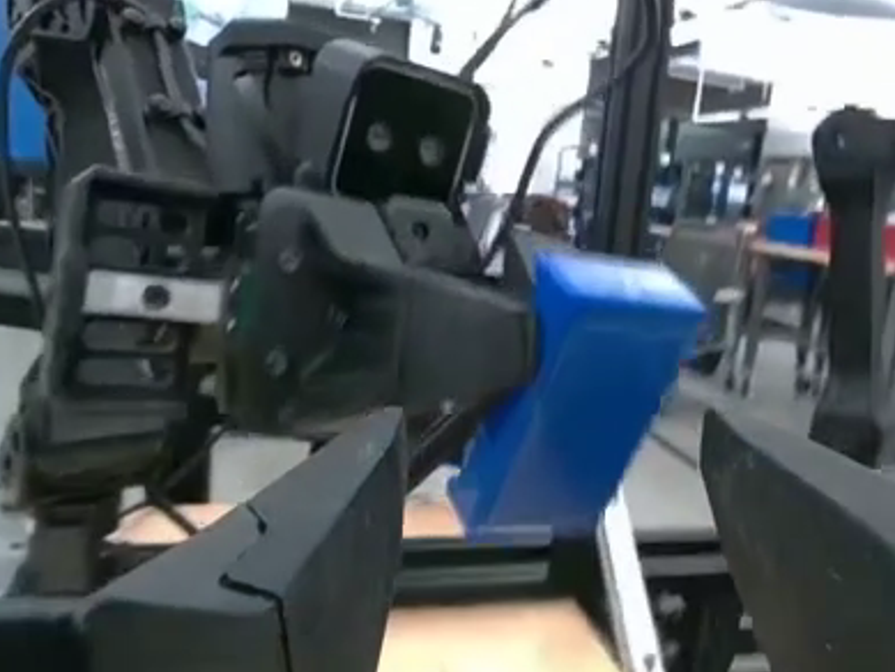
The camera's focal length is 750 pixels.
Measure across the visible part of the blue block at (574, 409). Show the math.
Actual size ≈ 6.0 cm
Endpoints: (528, 529), (632, 260)
Size in the image = sqrt((632 - 528)^2 + (529 - 260)^2) = 288 px
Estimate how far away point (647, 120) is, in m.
0.531
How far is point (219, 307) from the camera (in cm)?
18.4
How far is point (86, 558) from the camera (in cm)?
48.3
